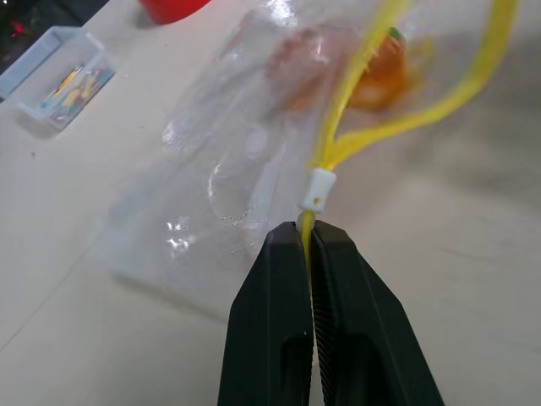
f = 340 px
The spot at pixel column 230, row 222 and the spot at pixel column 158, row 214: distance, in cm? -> Approximately 5.3 centimeters.
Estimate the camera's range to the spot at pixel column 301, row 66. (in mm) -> Approximately 210 millimeters.
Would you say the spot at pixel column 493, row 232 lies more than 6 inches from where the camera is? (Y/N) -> N.
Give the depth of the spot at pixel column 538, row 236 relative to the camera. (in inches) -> Approximately 4.4 inches.
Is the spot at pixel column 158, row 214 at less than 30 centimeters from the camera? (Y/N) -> Y.
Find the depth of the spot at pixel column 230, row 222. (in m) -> Approximately 0.174 meters.
